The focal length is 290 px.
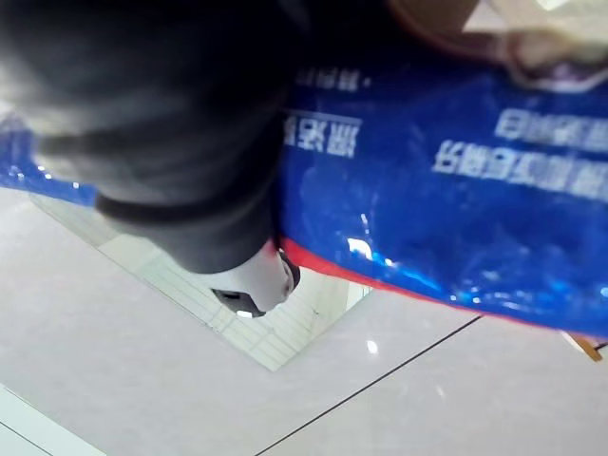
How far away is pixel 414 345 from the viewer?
0.686 meters

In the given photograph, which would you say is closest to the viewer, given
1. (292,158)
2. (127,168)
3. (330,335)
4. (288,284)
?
(127,168)

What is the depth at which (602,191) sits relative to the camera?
62 millimetres

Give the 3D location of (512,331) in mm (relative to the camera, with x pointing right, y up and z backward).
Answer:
(484, -205, -638)

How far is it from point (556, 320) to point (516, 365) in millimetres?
794

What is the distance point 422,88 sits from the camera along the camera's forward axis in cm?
7.0

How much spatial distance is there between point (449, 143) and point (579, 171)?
28 mm

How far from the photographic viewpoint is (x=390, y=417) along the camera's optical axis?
78.2 centimetres

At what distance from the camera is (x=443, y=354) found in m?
0.687

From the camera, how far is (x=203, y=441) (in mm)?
959

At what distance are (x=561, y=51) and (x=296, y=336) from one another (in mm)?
737

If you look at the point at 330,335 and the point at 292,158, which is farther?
the point at 330,335

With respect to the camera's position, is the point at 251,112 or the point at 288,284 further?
the point at 288,284

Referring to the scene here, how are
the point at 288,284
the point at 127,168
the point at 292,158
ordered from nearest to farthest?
the point at 127,168
the point at 292,158
the point at 288,284

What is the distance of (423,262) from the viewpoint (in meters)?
0.081

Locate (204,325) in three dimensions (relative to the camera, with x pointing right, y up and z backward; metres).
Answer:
(-0.241, -0.232, -0.777)

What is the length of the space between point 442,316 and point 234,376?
1.897ft

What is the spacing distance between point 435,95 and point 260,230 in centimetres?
5.5

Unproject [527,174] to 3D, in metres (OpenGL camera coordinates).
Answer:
(0.054, 0.015, -0.067)

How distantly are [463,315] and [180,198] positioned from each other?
0.724m

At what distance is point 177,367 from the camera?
0.855 metres

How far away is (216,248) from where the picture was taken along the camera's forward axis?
0.076 metres

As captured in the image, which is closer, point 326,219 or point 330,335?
point 326,219
